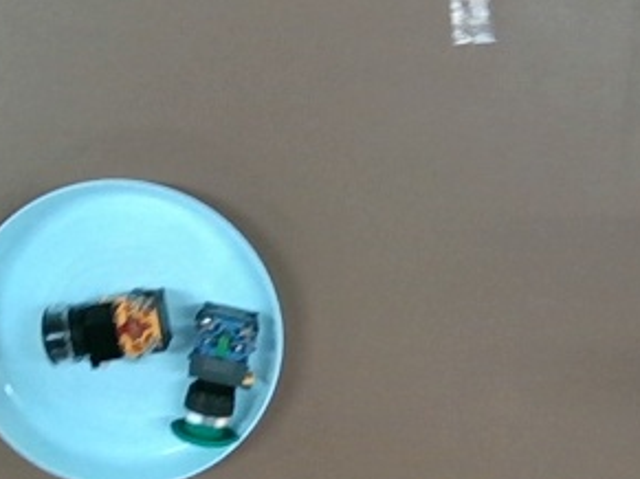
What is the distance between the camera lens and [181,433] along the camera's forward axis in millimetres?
495

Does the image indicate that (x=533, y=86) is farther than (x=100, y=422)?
No

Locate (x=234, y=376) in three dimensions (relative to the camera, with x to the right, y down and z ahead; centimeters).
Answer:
(-4.9, 7.9, 49.1)

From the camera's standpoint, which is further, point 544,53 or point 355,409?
point 355,409

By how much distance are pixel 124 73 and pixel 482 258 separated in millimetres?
235

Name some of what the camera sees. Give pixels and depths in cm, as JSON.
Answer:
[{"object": "small white scrap", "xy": [469, 18], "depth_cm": 48.5}, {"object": "plate", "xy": [93, 251], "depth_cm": 50.8}, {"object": "orange switch", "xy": [115, 330], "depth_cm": 48.6}]

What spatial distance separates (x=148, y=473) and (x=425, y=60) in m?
0.30

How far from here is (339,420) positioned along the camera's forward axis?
1.725ft

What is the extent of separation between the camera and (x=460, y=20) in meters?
0.48

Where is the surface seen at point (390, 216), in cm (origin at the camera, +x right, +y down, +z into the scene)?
(4.2, -1.4, 50.4)

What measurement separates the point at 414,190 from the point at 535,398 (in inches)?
5.95

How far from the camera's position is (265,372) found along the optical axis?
1.665ft

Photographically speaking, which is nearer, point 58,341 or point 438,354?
point 58,341

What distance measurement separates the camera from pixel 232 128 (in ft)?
1.63

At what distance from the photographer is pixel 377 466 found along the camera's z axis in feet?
1.74

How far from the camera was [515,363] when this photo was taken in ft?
1.70

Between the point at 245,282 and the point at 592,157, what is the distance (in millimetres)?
218

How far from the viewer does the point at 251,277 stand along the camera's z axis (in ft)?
1.65
